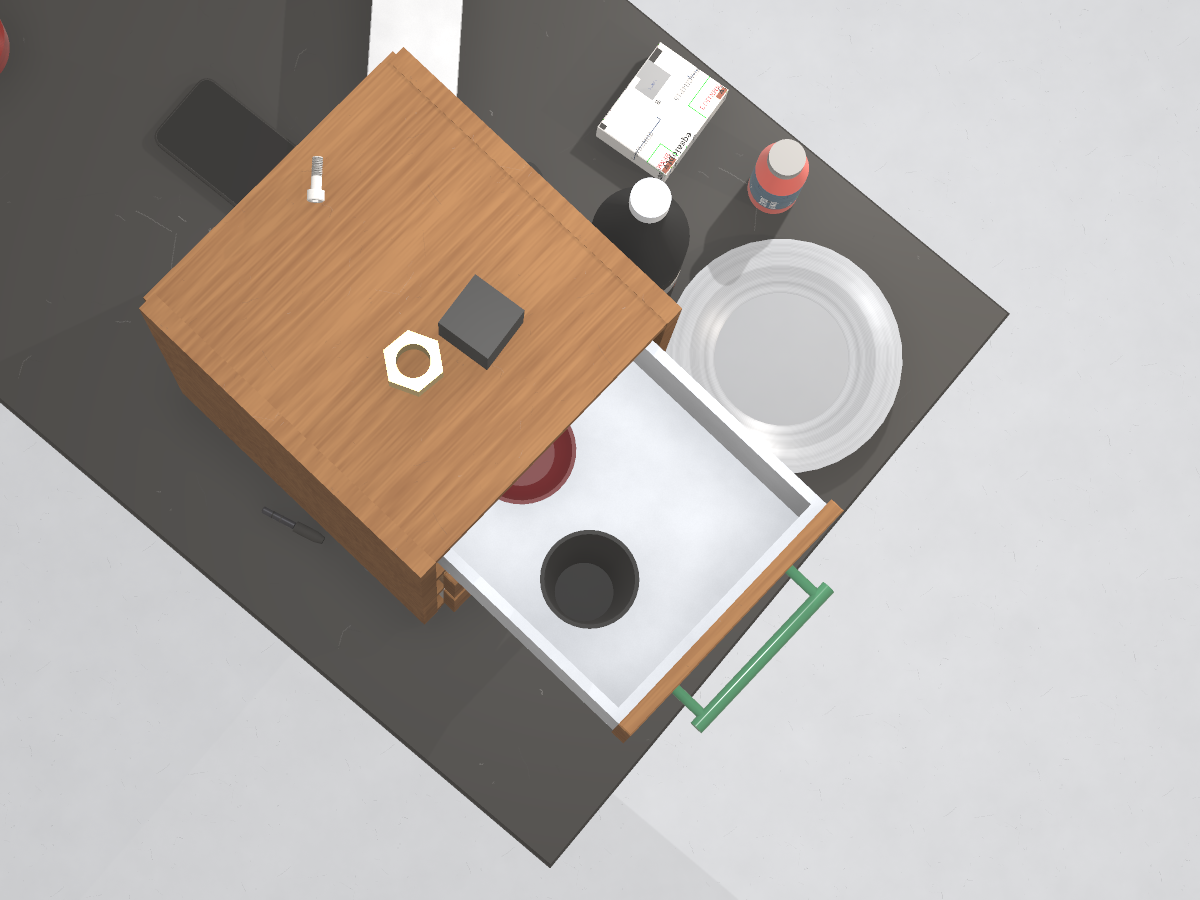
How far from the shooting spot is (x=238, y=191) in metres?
2.36

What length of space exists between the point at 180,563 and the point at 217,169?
0.91m

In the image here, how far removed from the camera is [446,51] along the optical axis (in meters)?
2.33

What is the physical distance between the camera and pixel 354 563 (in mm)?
2322

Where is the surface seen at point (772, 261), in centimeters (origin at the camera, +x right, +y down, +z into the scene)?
(14.3, -15.6, 236.6)

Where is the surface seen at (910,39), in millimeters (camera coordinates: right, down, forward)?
(361, -477, 3322)

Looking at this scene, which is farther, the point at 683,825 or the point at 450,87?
the point at 683,825

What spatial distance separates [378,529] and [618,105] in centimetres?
53.2

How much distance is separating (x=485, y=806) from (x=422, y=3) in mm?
655

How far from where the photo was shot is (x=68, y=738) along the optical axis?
314.4 cm

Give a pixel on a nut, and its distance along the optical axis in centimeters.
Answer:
[409,344], 199.4 centimeters

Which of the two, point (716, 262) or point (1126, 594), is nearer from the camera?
point (716, 262)

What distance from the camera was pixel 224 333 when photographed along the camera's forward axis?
2.01m

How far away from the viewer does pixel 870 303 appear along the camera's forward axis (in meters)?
2.36

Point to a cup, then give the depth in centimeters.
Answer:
[589,579], 209.4 centimeters

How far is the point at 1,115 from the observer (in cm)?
236.5

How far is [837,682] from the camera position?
3.20 metres

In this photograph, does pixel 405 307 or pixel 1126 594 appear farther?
pixel 1126 594

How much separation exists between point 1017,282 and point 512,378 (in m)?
1.39
